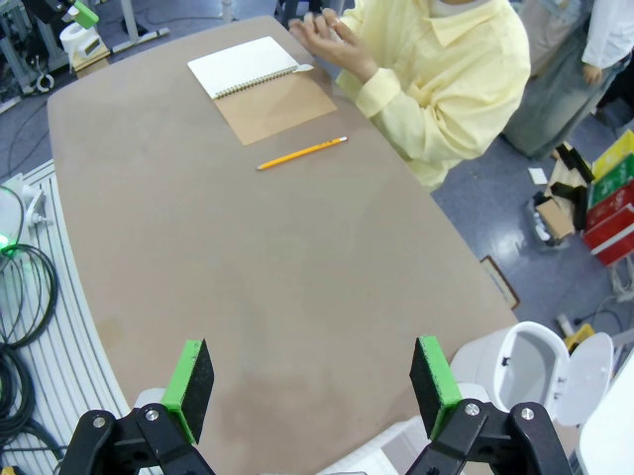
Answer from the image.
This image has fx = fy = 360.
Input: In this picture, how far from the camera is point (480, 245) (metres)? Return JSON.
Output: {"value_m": 1.681}
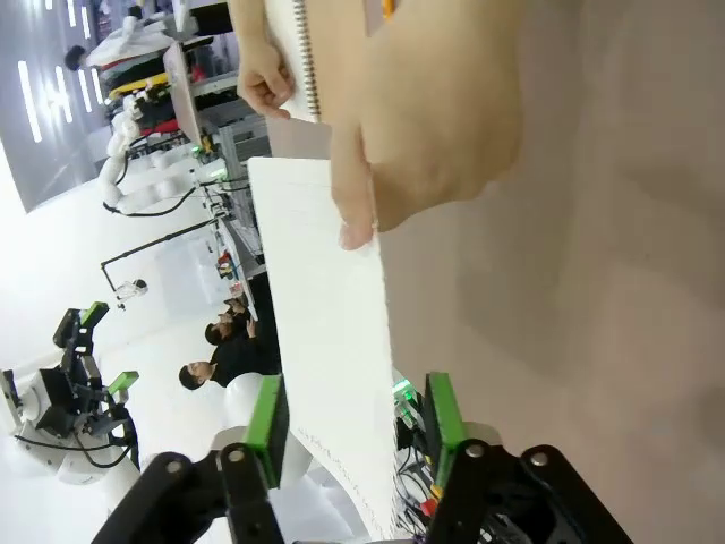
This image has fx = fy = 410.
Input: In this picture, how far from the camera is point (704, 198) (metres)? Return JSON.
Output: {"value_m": 0.143}
